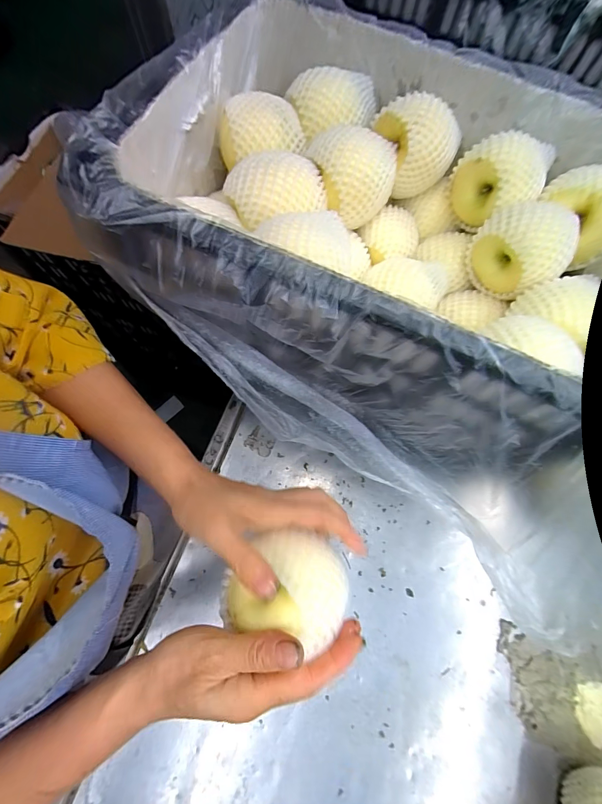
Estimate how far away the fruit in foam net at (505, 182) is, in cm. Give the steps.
Edge pixels: (450, 205), (554, 149)
Actual size ≈ 12.8 cm
Size in pixels = √((554 − 450)² + (205 − 149)²) = 118 px
Focal length ≈ 330 px
Distance from the camera = focal length × actual size / size in pixels = 330 × 12.8 / 118 = 35.8 cm
